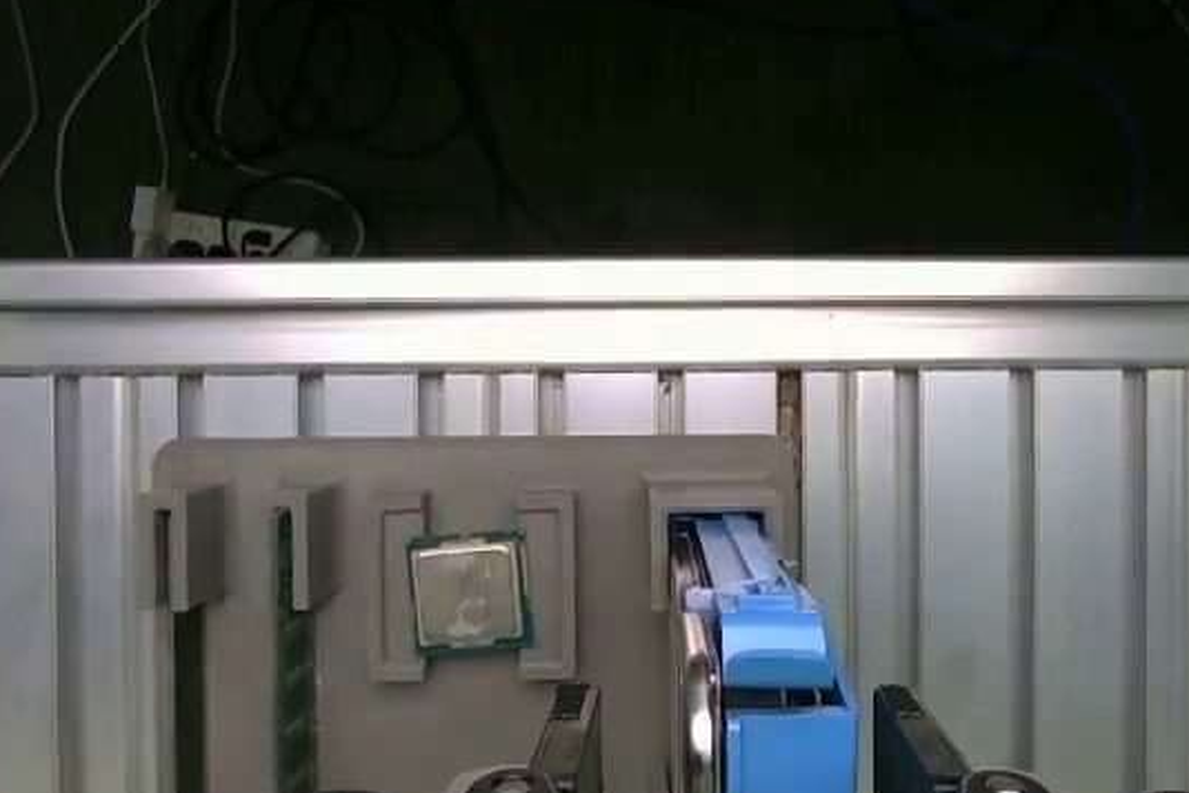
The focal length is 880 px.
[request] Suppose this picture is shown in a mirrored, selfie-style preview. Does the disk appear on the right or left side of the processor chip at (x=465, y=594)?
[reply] left
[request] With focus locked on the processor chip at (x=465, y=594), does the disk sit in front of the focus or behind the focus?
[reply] in front of the focus
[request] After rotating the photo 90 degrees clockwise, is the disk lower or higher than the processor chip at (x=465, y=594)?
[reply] lower
